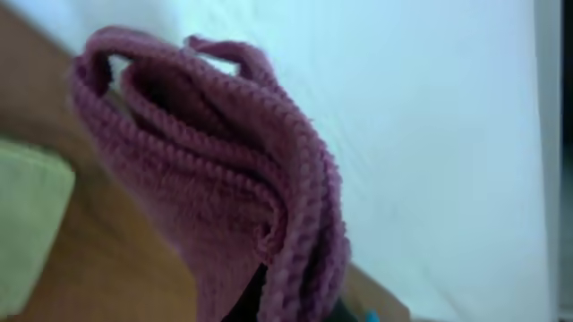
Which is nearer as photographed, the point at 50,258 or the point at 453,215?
the point at 50,258

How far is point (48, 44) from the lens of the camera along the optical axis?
26.4cm

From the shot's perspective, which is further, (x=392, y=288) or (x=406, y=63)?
(x=392, y=288)

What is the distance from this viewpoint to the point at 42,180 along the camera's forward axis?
21.3cm

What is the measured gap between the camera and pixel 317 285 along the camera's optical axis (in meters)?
0.067

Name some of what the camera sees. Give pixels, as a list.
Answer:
- folded ridges [224,179]

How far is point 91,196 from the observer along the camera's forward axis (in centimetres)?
26.6

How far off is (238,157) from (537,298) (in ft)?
3.498

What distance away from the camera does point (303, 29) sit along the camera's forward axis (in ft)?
0.876

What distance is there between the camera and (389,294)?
83.4cm

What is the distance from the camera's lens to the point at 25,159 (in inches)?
8.09

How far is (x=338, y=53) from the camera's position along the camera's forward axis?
28.4cm

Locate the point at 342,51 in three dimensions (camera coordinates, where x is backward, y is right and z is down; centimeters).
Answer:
(-28.2, 5.2, -10.7)

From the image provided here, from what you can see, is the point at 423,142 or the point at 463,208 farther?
the point at 463,208

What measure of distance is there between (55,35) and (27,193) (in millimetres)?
158

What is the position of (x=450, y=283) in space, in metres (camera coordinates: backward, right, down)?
(-0.758, 0.426, 0.320)

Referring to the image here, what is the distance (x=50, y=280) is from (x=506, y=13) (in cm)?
43.6

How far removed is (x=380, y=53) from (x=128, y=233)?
0.995 ft
